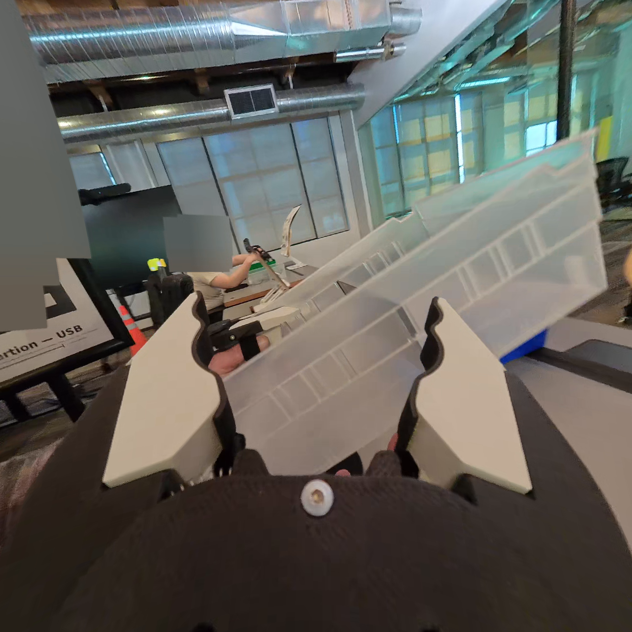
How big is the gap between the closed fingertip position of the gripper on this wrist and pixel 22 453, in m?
3.066

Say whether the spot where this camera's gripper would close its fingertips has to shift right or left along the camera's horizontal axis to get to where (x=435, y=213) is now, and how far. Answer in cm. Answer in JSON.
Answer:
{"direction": "right", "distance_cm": 14.2}

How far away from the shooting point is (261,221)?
16.109 feet

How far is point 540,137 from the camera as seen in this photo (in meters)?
4.849

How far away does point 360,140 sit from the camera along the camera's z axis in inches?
190.46

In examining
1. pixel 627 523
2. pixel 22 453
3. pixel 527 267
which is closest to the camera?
pixel 527 267

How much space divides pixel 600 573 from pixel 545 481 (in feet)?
0.048

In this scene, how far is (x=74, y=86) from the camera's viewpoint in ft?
10.185

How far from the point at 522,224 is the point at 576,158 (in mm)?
44

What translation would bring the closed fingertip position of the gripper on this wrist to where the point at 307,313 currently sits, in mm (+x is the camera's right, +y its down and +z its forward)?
(-12, 12, 210)

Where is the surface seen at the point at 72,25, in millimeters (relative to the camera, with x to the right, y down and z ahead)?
(-1877, -2240, 2045)

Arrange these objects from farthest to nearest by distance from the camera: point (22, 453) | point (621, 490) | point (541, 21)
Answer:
point (541, 21)
point (22, 453)
point (621, 490)

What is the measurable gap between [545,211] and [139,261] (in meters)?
3.821

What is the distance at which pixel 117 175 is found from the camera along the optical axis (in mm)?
3839

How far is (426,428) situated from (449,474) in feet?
0.034

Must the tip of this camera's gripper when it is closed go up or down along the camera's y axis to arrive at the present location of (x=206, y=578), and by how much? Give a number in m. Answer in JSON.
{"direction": "down", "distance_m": 0.055}

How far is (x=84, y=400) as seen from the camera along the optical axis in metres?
2.521

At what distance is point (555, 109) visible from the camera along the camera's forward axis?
451.3 centimetres

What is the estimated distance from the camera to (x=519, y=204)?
15.3cm

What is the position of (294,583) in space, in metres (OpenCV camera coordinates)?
(-0.003, 0.040, 0.040)

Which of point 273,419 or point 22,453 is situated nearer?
point 273,419

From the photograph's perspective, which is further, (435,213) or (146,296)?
(146,296)

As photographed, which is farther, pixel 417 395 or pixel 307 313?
pixel 307 313

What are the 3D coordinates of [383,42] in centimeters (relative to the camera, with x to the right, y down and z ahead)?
(83.1, -334.4, 324.3)

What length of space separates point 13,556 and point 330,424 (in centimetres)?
15.0

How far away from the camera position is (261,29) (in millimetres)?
2434
